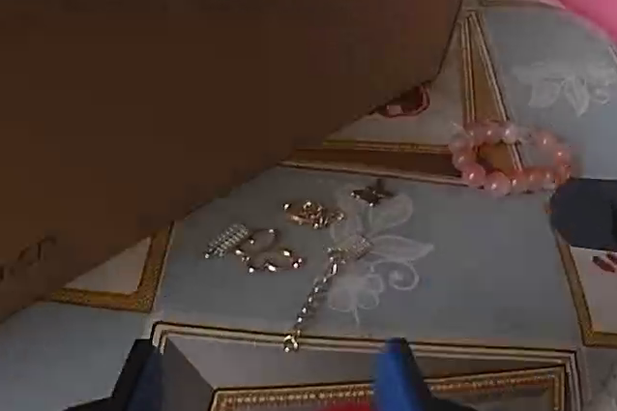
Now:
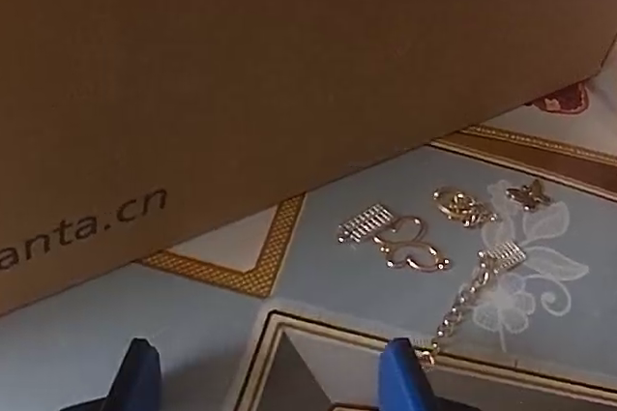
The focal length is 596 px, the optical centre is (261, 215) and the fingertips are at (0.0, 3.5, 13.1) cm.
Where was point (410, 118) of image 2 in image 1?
[260, 144]
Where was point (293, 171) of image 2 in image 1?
[158, 206]
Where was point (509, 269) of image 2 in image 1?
[357, 258]
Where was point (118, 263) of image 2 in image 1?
[25, 302]
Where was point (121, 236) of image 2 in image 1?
[24, 279]
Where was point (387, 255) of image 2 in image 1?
[247, 263]
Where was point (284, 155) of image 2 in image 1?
[151, 193]
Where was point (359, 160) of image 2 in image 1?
[219, 187]
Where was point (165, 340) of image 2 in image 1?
[73, 358]
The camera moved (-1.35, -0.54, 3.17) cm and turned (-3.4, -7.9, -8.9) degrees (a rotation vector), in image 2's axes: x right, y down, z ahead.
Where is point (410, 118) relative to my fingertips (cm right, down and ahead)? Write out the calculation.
Match in image 1: (260, 144)
Lens distortion: too large to triangulate
Depth by eye ~ 16.8 cm
Right of the camera = (x - centre x) * depth / focal length = (410 - 261) * 16.8 / 596 = 4.2 cm
Down from the camera = (y - centre y) * depth / focal length = (118 - 215) * 16.8 / 596 = -2.7 cm
From the fingertips = (right, down, depth) - fingertips = (4.2, -2.7, 16.8) - (0.0, 3.5, 13.1) = (4.2, -6.2, 3.7) cm
Would the fingertips close on that exact spot? no
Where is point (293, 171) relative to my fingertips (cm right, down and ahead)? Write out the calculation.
Match in image 1: (158, 206)
Lens distortion: small
With the camera's turn undone = (158, 206) rotated by (3.4, 7.9, 8.9) degrees = (246, 162)
Shift in x = 246 - 293 = -47 px
Pixels from centre = 246 - 261 = -15 px
Depth = (focal length * move right - pixels from centre * move ahead) / shift = (596 * (-1.35) - (-15) * 3.17) / (-47) = (-804.6 - (-47.55)) / (-47) = -757.05 / (-47) = 16.1 cm
Right of the camera = (x - centre x) * depth / focal length = (293 - 261) * 16.1 / 596 = 0.9 cm
Down from the camera = (y - centre y) * depth / focal length = (171 - 215) * 16.1 / 596 = -1.2 cm
From the fingertips = (right, down, depth) - fingertips = (0.9, -1.2, 16.1) - (0.0, 3.5, 13.1) = (0.9, -4.7, 3.0) cm
Would the fingertips close on that exact spot? no
